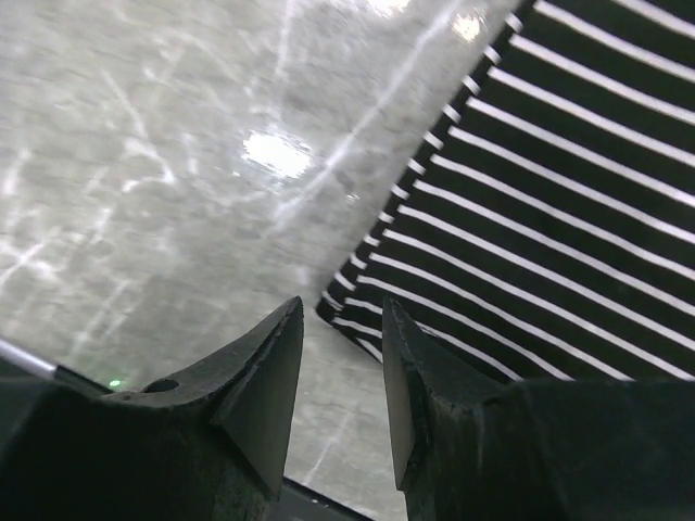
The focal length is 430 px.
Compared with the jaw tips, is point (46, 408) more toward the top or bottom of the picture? Bottom.
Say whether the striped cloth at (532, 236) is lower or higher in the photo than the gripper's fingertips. Higher.
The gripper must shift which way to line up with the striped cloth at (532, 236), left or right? Right.
